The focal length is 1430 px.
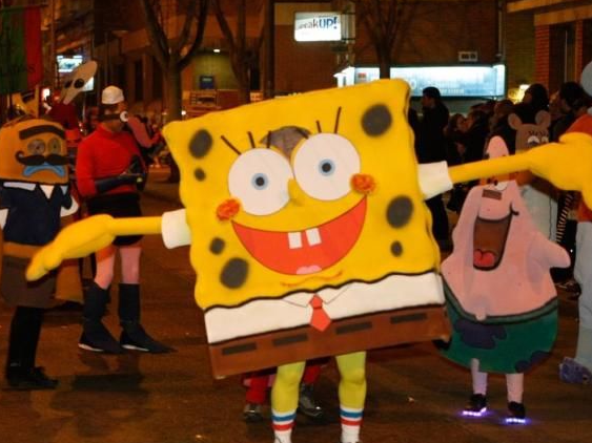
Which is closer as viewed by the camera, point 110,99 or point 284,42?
point 110,99

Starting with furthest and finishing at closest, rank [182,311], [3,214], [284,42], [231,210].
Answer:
[284,42] > [182,311] > [3,214] > [231,210]

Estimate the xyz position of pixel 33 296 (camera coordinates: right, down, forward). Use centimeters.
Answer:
(-174, 50, 941)

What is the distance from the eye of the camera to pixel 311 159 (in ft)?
22.3

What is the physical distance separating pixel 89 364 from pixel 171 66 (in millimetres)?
28081

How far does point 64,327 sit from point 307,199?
6195 millimetres

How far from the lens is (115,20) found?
68.1 metres

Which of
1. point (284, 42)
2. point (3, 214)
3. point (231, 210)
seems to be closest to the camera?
point (231, 210)

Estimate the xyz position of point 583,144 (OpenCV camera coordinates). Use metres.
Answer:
(1.43, -0.38, 7.15)

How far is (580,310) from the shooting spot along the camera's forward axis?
32.5 feet

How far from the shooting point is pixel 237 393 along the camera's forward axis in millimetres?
9372

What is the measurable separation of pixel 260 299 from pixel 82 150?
428 centimetres

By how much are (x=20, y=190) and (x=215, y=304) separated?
300 centimetres

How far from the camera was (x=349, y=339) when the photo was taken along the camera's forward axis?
6.89m

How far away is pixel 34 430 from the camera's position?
825 centimetres

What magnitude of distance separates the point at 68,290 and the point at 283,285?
3147 mm

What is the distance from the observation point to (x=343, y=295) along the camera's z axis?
6875mm

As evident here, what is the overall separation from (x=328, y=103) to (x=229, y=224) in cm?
75

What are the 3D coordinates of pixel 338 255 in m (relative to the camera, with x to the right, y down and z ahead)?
(0.20, 0.16, 6.87)

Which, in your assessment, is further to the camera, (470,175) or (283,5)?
(283,5)

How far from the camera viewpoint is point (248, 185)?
22.4 feet

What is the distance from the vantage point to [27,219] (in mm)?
9464

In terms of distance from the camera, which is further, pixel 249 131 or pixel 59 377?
pixel 59 377
